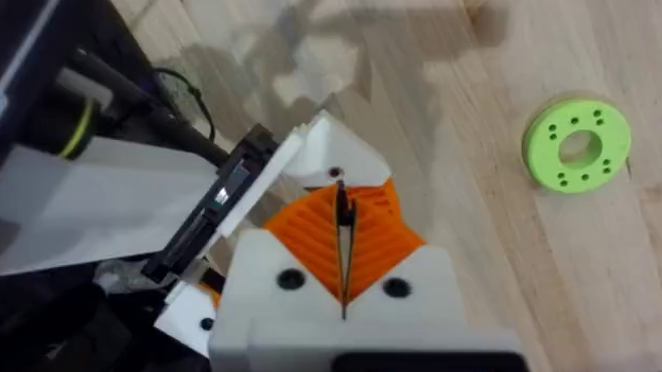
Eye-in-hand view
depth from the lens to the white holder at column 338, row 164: 0.221 m.
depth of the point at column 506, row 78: 0.357 m.
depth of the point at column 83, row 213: 0.150 m.
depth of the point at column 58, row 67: 0.100 m.
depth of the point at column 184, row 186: 0.188 m.
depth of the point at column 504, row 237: 0.415 m.
